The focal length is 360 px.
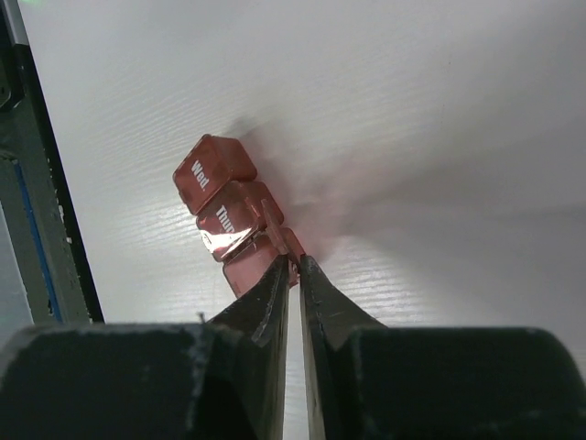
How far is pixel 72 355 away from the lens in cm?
3.3

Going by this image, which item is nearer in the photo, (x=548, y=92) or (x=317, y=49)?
(x=548, y=92)

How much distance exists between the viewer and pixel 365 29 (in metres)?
0.148

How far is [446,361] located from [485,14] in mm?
137

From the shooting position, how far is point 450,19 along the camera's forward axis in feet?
0.429

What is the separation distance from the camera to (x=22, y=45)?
12.06 inches

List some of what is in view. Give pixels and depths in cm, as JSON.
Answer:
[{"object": "pill box", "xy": [219, 207], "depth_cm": 17.1}]

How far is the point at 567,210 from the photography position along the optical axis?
122 mm

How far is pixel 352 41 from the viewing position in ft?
0.497

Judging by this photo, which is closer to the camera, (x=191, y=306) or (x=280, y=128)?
(x=280, y=128)

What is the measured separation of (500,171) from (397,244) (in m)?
0.049

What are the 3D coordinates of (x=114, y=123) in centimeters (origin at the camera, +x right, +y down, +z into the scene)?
(-13.0, -7.0, 25.3)

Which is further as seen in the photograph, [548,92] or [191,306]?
[191,306]

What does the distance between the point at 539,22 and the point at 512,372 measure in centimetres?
13.2

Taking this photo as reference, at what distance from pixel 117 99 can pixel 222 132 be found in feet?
0.331

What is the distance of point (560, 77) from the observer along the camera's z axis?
0.383 feet

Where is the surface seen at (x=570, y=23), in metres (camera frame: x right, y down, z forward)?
(0.087, -0.063, 0.113)

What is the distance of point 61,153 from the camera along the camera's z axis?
11.88 inches
